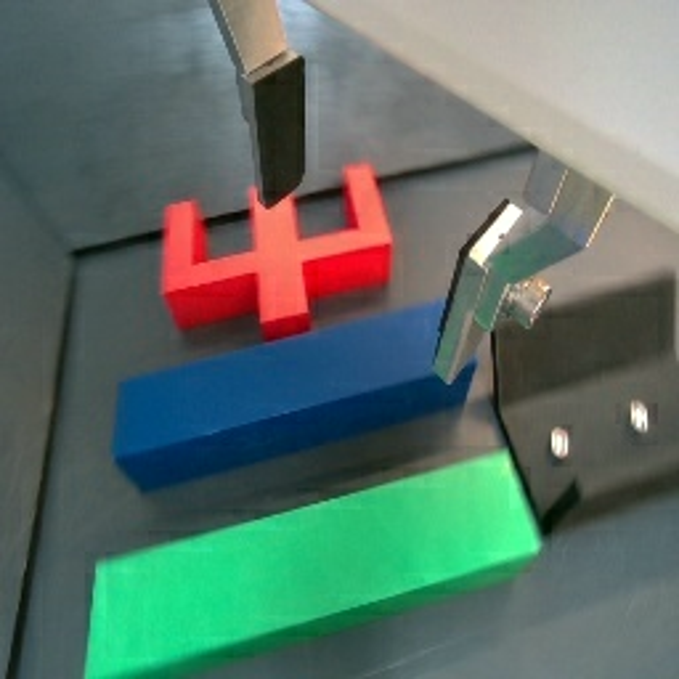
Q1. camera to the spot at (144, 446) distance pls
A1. Around 21.4 centimetres.

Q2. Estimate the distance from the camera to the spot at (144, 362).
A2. Around 28.3 centimetres.

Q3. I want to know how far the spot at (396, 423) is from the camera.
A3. Around 25.3 centimetres.

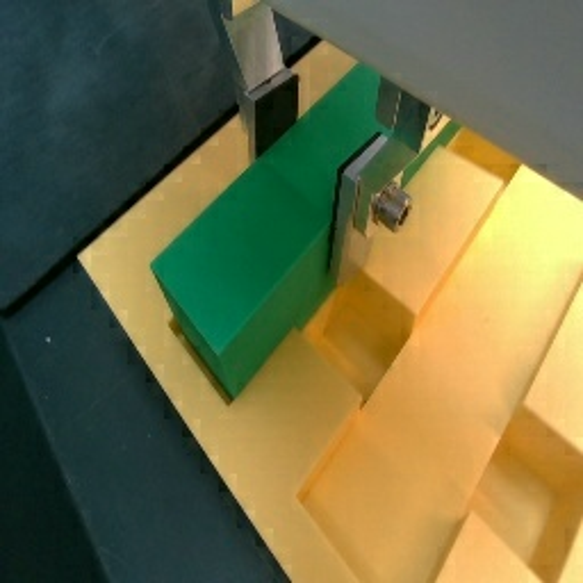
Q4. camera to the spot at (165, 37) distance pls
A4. Around 26.3 centimetres.

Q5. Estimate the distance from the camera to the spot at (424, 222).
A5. Around 15.4 centimetres.

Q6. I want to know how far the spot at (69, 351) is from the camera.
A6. Around 21.1 centimetres.

